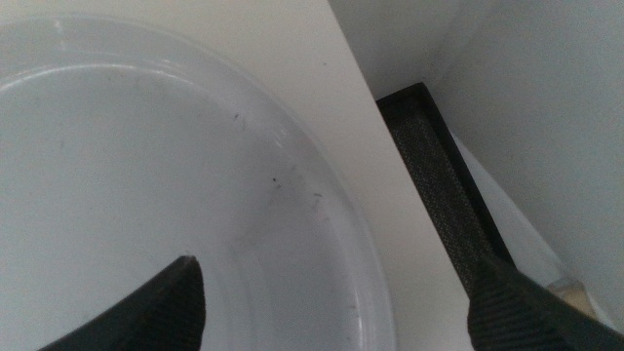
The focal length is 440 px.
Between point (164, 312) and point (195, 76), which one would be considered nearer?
point (164, 312)

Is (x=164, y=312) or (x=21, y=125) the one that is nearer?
(x=164, y=312)

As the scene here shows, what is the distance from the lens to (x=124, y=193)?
145 millimetres

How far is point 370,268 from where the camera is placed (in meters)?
0.14

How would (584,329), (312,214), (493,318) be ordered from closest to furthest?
(584,329) < (493,318) < (312,214)

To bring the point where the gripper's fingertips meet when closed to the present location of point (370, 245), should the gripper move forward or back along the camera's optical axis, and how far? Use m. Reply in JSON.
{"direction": "forward", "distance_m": 0.018}

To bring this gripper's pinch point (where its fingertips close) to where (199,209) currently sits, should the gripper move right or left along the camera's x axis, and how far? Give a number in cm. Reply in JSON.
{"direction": "left", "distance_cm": 4.3}

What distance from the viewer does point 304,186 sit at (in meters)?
0.14

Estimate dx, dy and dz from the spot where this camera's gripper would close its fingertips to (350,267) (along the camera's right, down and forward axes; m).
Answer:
(0.007, -0.004, 0.019)

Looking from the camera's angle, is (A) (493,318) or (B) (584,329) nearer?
(B) (584,329)

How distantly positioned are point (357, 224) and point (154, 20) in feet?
0.32

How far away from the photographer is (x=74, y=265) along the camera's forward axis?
147 millimetres

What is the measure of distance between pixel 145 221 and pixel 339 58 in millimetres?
82

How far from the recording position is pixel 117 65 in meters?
0.15

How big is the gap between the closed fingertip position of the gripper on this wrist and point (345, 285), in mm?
21

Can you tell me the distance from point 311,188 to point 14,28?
0.375 ft

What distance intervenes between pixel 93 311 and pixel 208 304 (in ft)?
0.13

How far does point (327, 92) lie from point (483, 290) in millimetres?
74

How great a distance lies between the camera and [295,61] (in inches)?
5.61

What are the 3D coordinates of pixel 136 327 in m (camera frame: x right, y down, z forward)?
(-0.031, 0.028, 0.082)

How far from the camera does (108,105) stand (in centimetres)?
15.0

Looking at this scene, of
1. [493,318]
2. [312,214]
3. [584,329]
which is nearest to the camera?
[584,329]

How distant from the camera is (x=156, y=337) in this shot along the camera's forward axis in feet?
0.29

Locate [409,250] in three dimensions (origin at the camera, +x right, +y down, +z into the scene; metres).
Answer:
(0.033, 0.023, 0.139)

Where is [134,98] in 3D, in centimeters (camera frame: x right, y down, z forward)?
(-5.8, -2.7, 15.0)

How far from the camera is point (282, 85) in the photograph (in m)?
0.14

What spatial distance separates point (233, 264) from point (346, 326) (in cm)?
4.2
